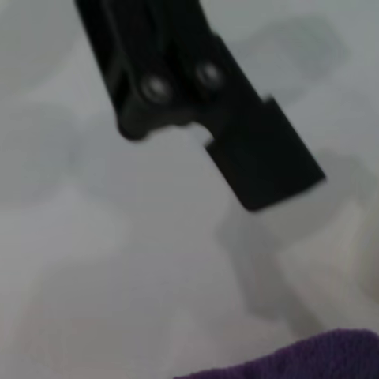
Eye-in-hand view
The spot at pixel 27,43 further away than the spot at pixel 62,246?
yep
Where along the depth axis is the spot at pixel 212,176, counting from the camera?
28.7 centimeters, roughly.
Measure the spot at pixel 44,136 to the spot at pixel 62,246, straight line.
The distance is about 7.6 centimeters.
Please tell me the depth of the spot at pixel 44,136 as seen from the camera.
Somewhere near 29.8 centimeters.
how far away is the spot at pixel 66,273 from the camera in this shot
Roughly 25.6 centimeters from the viewpoint.
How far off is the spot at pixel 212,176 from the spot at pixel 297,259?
Close to 6.9 centimeters.
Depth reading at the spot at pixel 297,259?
It's about 26.4 centimeters away.
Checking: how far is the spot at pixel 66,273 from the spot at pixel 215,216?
Estimated: 8.8 centimeters.
